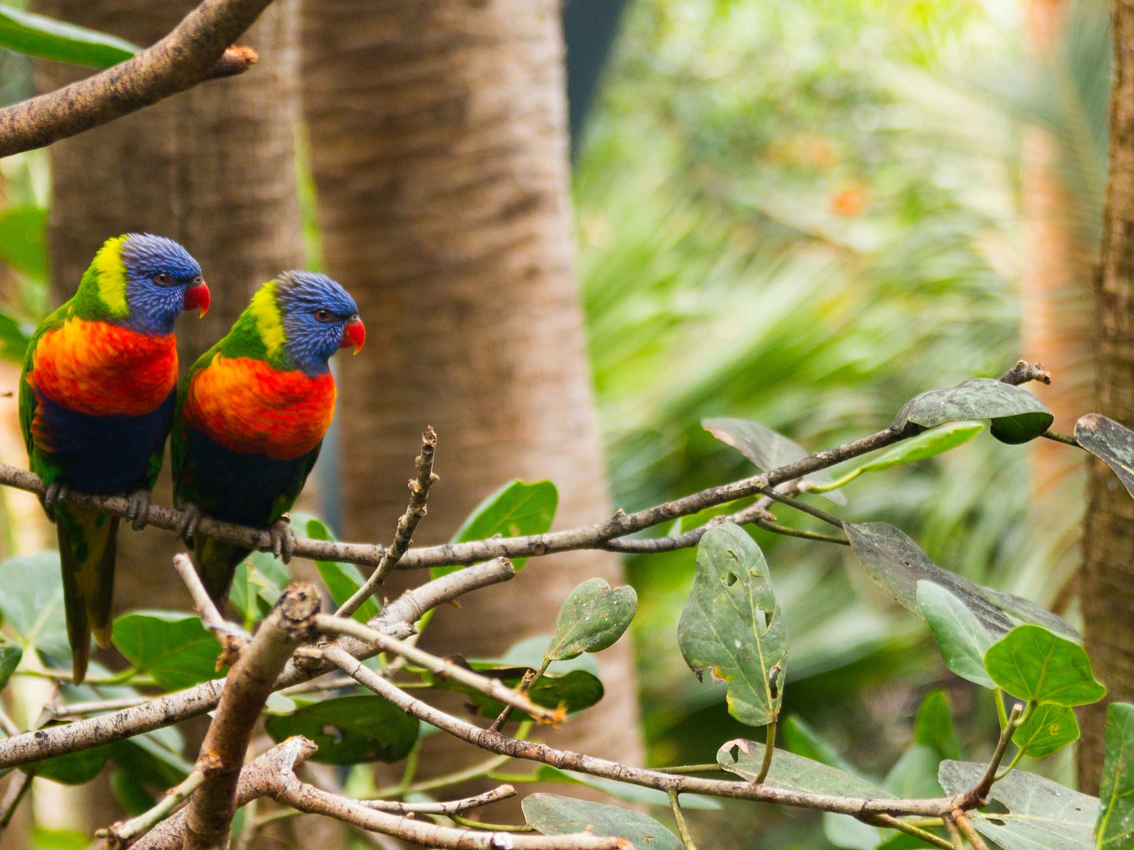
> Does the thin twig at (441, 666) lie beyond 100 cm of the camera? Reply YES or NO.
NO
